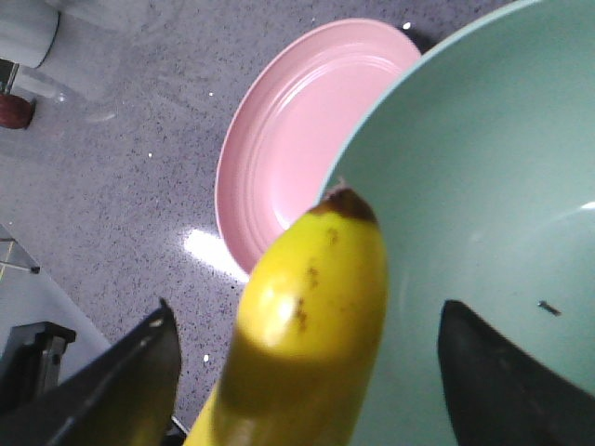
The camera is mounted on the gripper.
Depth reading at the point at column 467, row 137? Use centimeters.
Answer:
The point at column 467, row 137 sits about 20.7 centimeters away.
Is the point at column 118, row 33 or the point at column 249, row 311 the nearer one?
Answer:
Closer: the point at column 249, row 311
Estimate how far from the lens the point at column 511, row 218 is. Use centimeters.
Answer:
The point at column 511, row 218 sits about 22.0 centimeters away.
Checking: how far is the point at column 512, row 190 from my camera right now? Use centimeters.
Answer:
Roughly 21.6 centimeters.
